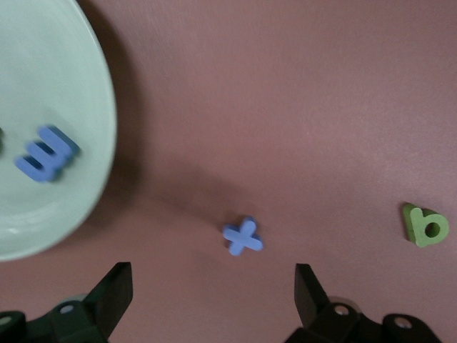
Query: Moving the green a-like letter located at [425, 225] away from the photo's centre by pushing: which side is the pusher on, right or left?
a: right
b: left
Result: b
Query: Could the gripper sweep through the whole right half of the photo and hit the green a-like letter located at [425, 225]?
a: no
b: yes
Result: b
